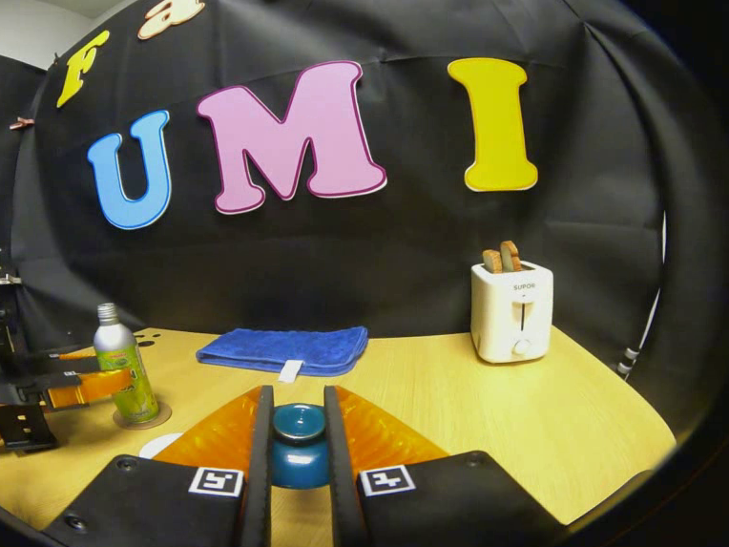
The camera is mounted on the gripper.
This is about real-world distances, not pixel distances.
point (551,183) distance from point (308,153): 20.1 in.
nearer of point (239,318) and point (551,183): Point (551,183).
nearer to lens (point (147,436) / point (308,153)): Point (147,436).
